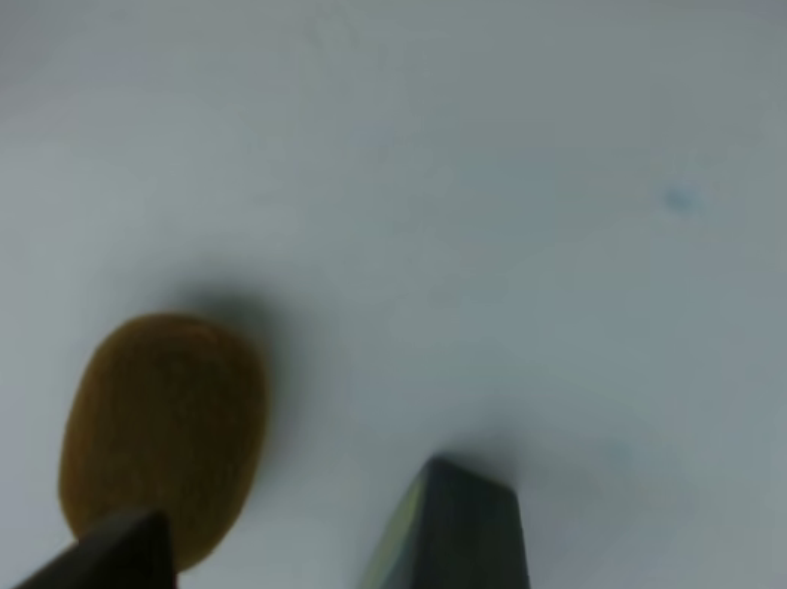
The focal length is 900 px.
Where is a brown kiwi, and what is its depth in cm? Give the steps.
Pixel: (162, 427)
Edges: (72, 405), (258, 467)
Apparent size = √((258 − 72)² + (467 − 405)²) = 196 px
Real size ≈ 5.2 cm
Distance = focal length × real size / apparent size = 900 × 5.2 / 196 = 23.9 cm
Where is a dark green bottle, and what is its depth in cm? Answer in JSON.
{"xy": [447, 567], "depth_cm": 22.5}
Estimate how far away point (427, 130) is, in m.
0.282
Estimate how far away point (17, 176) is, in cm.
28.3
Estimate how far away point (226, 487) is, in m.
0.252
